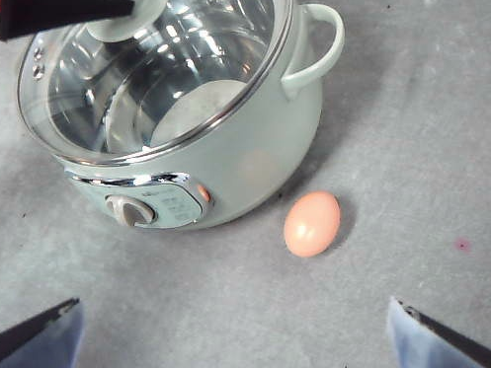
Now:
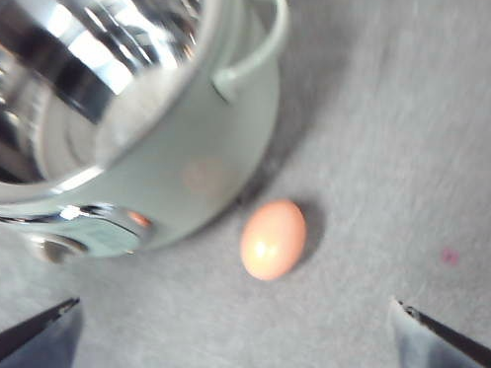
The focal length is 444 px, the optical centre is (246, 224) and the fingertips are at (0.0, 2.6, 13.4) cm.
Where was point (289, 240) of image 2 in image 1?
[326, 224]
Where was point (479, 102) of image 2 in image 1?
[490, 123]
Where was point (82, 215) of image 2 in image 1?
[159, 182]
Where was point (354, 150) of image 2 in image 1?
[382, 157]
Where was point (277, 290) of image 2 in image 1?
[311, 269]
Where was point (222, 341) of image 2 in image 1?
[261, 311]
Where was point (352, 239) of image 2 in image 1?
[379, 228]
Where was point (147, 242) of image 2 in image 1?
[205, 217]
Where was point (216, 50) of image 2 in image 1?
[284, 57]
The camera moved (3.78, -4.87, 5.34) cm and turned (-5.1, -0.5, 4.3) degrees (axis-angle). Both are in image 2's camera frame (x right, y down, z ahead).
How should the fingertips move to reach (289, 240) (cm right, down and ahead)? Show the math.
Same point in image 1: (326, 224)
Lens distortion: small
With the camera's turn undone = (326, 224) rotated by (5.1, 0.5, -4.3) degrees = (329, 178)
Shift in y = 178 − 240 = -62 px
Pixels from centre = 178 − 224 = -46 px
Depth = (focal length × move down − pixels from centre × move ahead) ÷ shift = (444 × (-4.87) − (-46) × 5.34) ÷ (-62) = (-2162.28 − (-245.64)) ÷ (-62) = -1916.64 ÷ (-62) = 30.9 cm
Right of the camera = (x − centre x) × depth ÷ focal length = (289 − 246) × 30.9 ÷ 444 = 3.0 cm
Down from the camera = (y − centre y) × depth ÷ focal length = (240 − 224) × 30.9 ÷ 444 = 1.1 cm
From the fingertips = (right, down, depth) − fingertips = (3.0, 1.1, 30.9) − (0.0, 2.6, 13.4) = (3.0, -1.5, 17.5) cm
Would closing now pinch that exact spot? no
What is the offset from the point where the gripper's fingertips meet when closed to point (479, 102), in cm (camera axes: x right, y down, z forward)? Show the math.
Same point in image 1: (490, 123)
Lens distortion: small
With the camera's turn undone = (490, 123) rotated by (5.1, 0.5, -4.3) degrees = (492, 61)
Shift in y = 61 − 102 = -41 px
Pixels from centre = 61 − 224 = -163 px
Depth = (focal length × move down − pixels from centre × move ahead) ÷ shift = (444 × (-4.87) − (-163) × 5.34) ÷ (-41) = (-2162.28 − (-870.42)) ÷ (-41) = -1291.86 ÷ (-41) = 31.5 cm
Right of the camera = (x − centre x) × depth ÷ focal length = (479 − 246) × 31.5 ÷ 444 = 16.5 cm
Down from the camera = (y − centre y) × depth ÷ focal length = (102 − 224) × 31.5 ÷ 444 = -8.7 cm
From the fingertips = (right, down, depth) − fingertips = (16.5, -8.7, 31.5) − (0.0, 2.6, 13.4) = (16.5, -11.3, 18.1) cm
Would closing now pinch that exact spot? no
